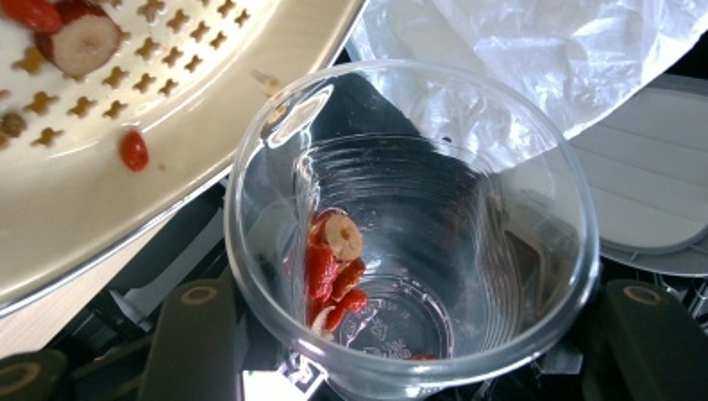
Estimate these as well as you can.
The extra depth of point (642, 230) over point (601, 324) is 0.233 meters.
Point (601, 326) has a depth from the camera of 0.069 meters.
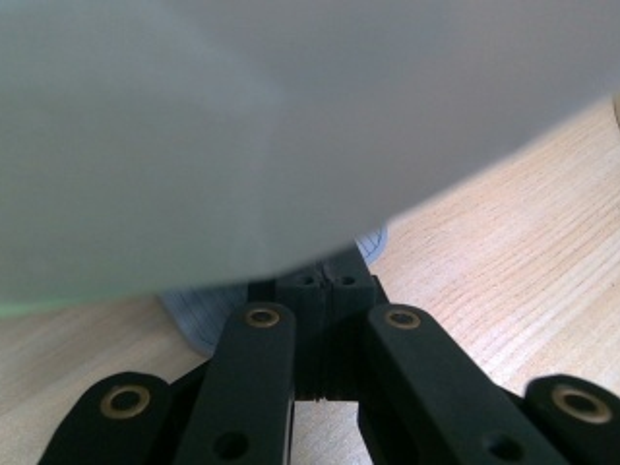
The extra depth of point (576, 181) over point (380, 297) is 0.092 meters.
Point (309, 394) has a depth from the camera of 0.084 meters.
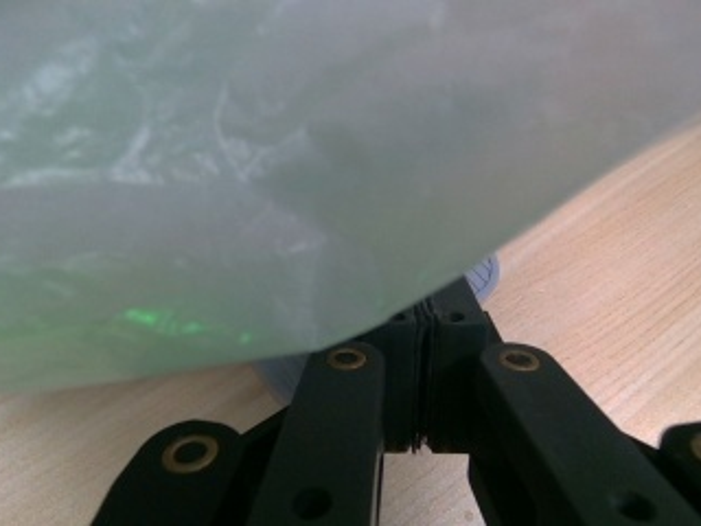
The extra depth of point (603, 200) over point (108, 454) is 0.063 meters.
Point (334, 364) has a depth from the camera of 0.075 meters.
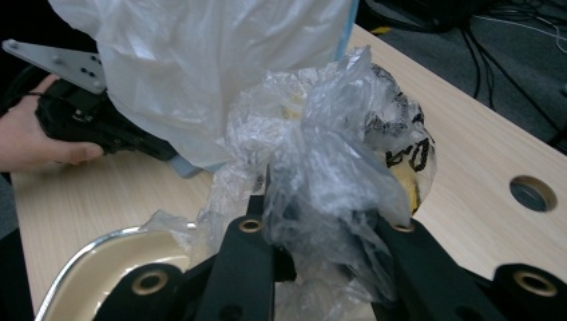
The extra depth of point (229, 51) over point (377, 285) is 0.133 meters.
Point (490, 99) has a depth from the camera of 1.333 meters.
